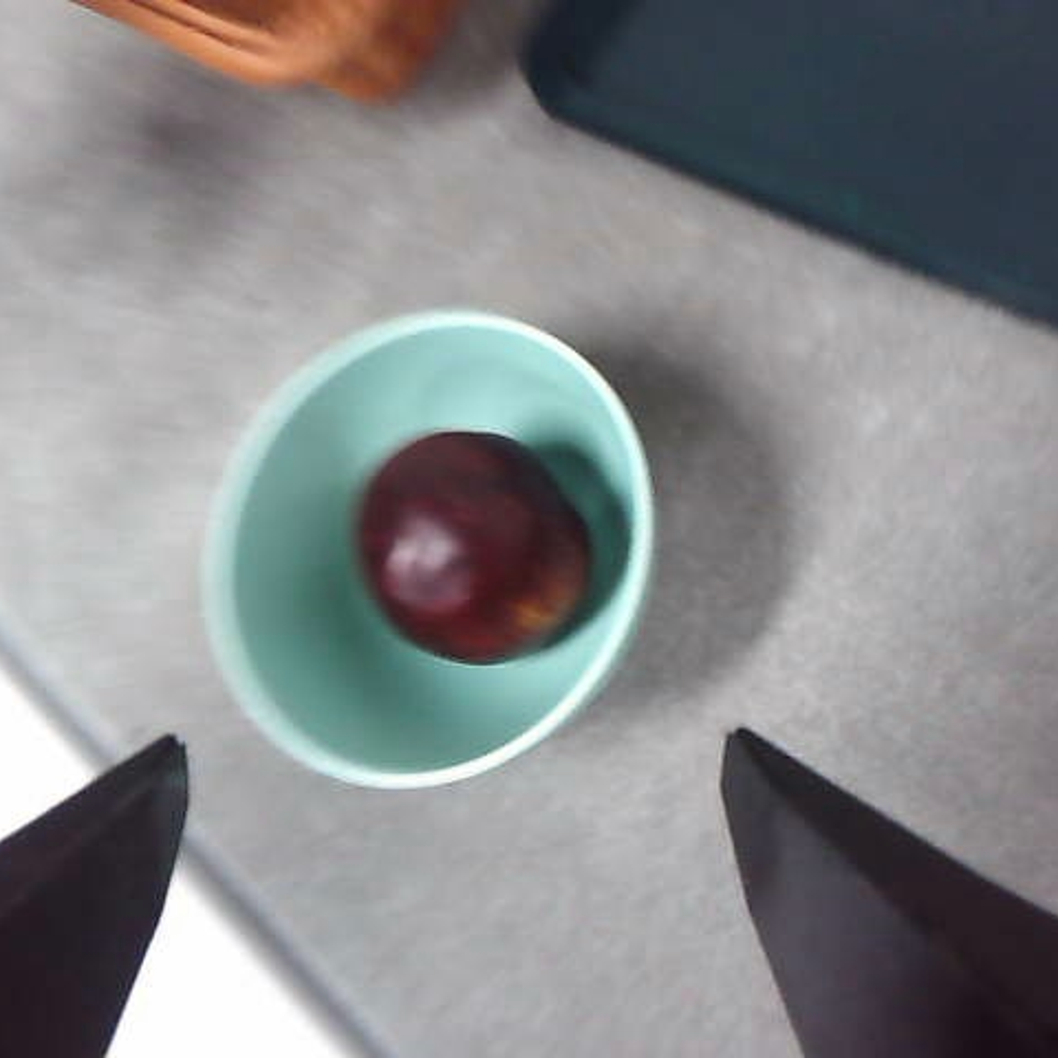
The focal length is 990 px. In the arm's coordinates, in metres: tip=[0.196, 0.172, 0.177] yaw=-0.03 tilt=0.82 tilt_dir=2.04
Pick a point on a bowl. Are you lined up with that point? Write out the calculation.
Bowl: pixel (281, 642)
Going straight down, the gripper lands at: (727, 819)
Error right in the image ≈ -0.104 m
Error up in the image ≈ 0.044 m
Image right, in the arm's axes = (cos(yaw), sin(yaw)) = (cos(-0.03), sin(-0.03)) = (1.000, -0.030)
Image up, in the arm's axes = (-sin(yaw), cos(yaw)) = (0.030, 1.000)
Move = error right · image right + error up · image up = -0.104 · (1.000, -0.030) + 0.044 · (0.030, 1.000) = (-0.103, 0.047) m
Target = tip + move = (0.196, 0.172) + (-0.103, 0.047) = (0.093, 0.219) m
Distance to move = √((-0.103)² + 0.047²) = 0.113 m
Lined up (within 0.02 m)? 0.113 ≥ 0.02, so no
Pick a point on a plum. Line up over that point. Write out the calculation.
Plum: pixel (474, 547)
Going straight down, the gripper lands at: (727, 819)
Error right in the image ≈ -0.039 m
Error up in the image ≈ 0.058 m
Image right, in the arm's axes = (cos(yaw), sin(yaw)) = (cos(-0.03), sin(-0.03)) = (1.000, -0.030)
Image up, in the arm's axes = (-sin(yaw), cos(yaw)) = (0.030, 1.000)
Move = error right · image right + error up · image up = -0.039 · (1.000, -0.030) + 0.058 · (0.030, 1.000) = (-0.037, 0.059) m
Target = tip + move = (0.196, 0.172) + (-0.037, 0.059) = (0.159, 0.231) m
Distance to move = √((-0.037)² + 0.059²) = 0.070 m
Lined up already (within 0.02 m)? 0.070 ≥ 0.02, so no
